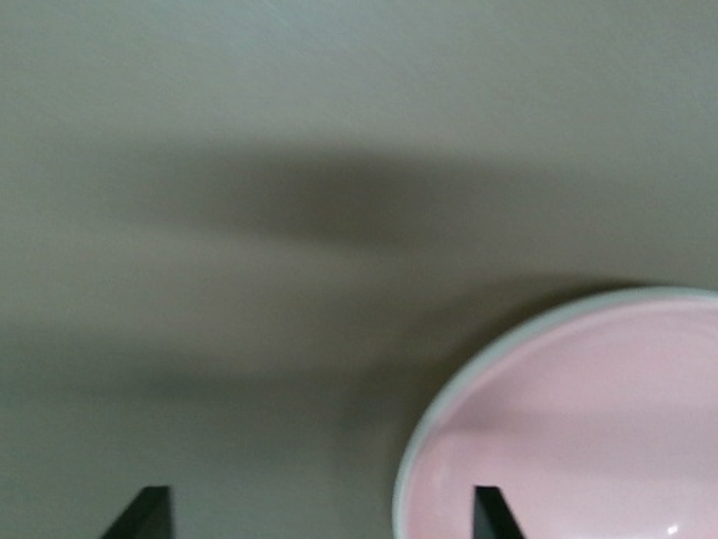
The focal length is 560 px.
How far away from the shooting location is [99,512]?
256 millimetres

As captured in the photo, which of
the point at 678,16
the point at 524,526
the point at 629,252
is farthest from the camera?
the point at 524,526

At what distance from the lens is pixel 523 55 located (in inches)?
8.05

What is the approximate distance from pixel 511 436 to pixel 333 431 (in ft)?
0.26

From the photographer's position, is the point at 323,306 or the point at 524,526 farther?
the point at 524,526

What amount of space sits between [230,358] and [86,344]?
0.194 feet

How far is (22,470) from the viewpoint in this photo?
0.807ft

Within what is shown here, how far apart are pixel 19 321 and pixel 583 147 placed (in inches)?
9.26

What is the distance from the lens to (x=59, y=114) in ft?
0.66

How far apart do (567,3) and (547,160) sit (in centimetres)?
5.5

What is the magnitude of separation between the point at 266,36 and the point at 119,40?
0.05 metres

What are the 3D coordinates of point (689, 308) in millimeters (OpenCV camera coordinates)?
(131, 15, 218)

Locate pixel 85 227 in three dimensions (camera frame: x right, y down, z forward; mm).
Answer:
(-105, -16, 214)

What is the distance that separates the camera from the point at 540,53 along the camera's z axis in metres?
0.20

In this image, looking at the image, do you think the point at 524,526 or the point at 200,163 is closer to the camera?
the point at 200,163

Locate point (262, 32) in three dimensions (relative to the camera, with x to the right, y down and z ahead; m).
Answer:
(-0.034, -0.082, 0.196)

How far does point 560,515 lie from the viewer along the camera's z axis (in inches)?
10.37

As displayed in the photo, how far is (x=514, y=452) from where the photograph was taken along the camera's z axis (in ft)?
0.82

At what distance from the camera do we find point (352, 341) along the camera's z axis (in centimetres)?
23.6

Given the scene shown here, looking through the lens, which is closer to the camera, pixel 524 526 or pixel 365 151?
pixel 365 151

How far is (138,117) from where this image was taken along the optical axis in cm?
20.2

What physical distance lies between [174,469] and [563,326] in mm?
182

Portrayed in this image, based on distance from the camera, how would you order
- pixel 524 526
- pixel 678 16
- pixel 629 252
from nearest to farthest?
pixel 678 16 → pixel 629 252 → pixel 524 526
